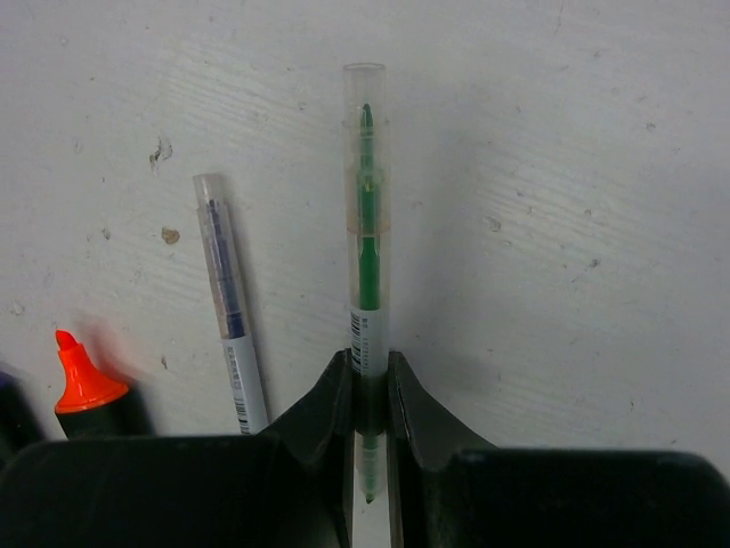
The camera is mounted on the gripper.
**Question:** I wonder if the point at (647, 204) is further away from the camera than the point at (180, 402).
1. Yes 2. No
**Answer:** 2

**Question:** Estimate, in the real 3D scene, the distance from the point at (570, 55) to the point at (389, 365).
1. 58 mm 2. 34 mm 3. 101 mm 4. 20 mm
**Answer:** 3

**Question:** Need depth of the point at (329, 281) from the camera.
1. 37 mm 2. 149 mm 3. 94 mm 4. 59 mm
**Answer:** 2

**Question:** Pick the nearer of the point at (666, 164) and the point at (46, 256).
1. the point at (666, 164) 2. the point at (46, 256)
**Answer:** 1

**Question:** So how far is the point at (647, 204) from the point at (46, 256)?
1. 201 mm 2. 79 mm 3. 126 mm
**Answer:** 1

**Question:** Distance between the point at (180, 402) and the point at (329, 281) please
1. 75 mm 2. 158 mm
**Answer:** 1

